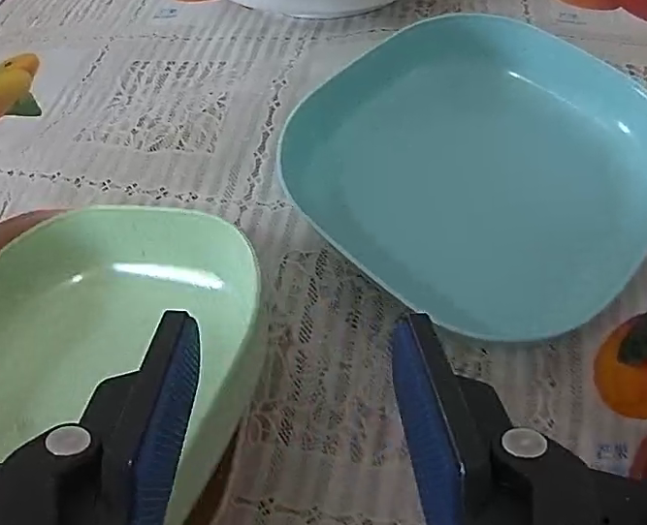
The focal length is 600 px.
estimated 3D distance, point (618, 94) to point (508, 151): 5.6 cm
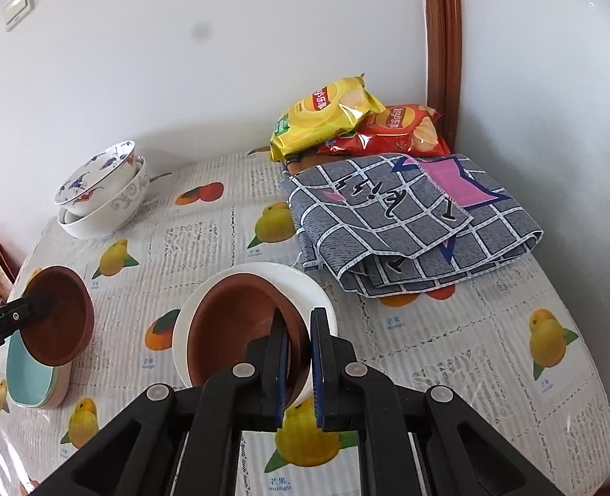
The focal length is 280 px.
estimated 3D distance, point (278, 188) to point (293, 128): 9.5 cm
